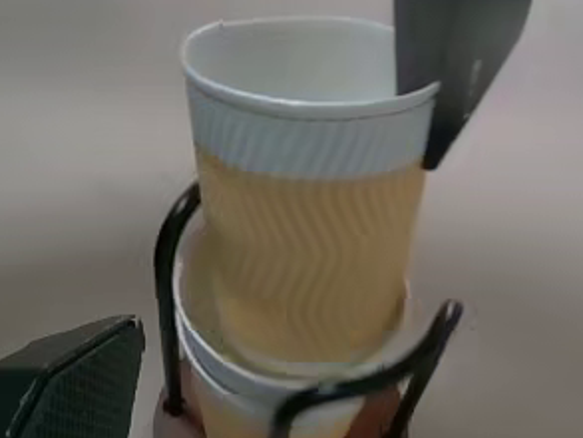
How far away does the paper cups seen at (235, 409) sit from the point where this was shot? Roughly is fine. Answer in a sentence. Relative to the camera, the paper cups seen at (235, 409) sits at a depth of 25 centimeters.
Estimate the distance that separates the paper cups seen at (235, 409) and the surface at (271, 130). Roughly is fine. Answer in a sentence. Going straight from the paper cups seen at (235, 409) to the surface at (271, 130) covers 10 centimeters.
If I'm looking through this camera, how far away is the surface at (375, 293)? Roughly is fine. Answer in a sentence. The surface at (375, 293) appears at a camera distance of 22 centimeters.
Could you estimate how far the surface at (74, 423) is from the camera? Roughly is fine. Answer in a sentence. The camera sees the surface at (74, 423) at a depth of 8 centimeters.
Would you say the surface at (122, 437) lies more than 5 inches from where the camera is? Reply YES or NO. NO
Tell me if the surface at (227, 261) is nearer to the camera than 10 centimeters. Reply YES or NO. NO
